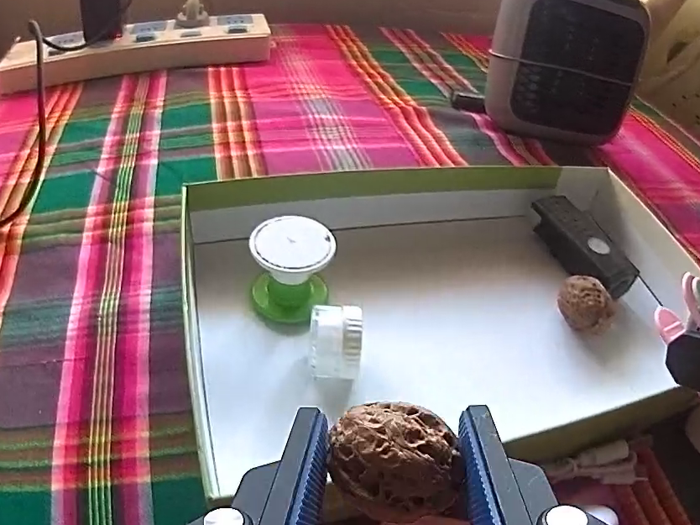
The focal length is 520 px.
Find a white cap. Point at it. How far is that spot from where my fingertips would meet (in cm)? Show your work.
Where the fingertips would meet: pixel (389, 424), depth ≈ 13.1 cm
White cap: pixel (337, 327), depth ≈ 18.0 cm
Forward = object depth − fingertip depth = 18.0 − 13.1 = 4.9 cm
Right of the fingertips ≈ -1.8 cm
Down from the fingertips ≈ -2.2 cm
Distance = √(forward² + right² + down²) = √(4.9² + (-1.8)² + (-2.2)²) = 5.7 cm
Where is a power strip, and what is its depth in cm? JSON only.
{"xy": [234, 39], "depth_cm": 39.0}
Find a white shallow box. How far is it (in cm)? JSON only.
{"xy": [454, 281], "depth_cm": 24.5}
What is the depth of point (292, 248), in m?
0.20
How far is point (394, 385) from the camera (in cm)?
19.9
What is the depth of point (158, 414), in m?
0.17
